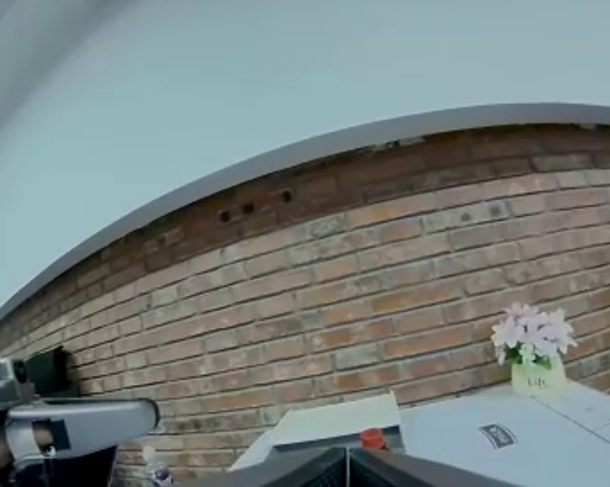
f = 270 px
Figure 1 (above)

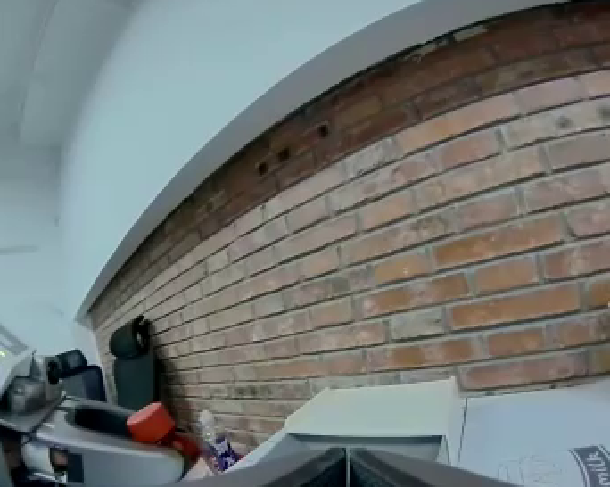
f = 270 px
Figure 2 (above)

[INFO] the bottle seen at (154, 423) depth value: 0.155 m
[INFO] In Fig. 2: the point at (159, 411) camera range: 0.165 m
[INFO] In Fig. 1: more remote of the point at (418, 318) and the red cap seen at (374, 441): the point at (418, 318)
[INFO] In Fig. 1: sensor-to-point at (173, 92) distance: 0.822 m
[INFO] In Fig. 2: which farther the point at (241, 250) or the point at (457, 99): the point at (241, 250)
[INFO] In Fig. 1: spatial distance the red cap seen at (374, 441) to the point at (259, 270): 0.556 m
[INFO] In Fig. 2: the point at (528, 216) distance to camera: 0.374 m
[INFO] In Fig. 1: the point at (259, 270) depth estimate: 0.753 m
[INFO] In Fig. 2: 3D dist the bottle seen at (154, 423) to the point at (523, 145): 0.617 m
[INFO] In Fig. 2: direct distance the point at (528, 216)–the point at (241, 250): 0.692 m
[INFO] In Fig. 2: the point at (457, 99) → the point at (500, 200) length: 0.214 m
